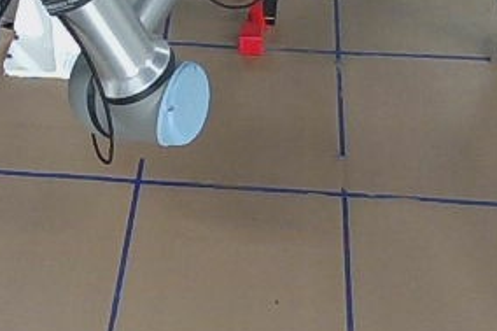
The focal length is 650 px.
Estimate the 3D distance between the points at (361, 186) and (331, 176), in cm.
6.1
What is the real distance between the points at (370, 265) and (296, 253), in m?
0.13
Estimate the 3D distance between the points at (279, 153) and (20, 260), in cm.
53.5
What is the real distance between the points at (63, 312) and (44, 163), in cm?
33.2
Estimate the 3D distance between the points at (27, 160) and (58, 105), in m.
0.15
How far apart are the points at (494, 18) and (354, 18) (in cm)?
33.3
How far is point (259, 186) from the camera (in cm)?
124.8
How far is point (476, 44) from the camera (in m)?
1.48
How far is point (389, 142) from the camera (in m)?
1.31
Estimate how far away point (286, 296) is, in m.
1.11
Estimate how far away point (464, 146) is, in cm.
131.0
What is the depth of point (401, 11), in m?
1.56
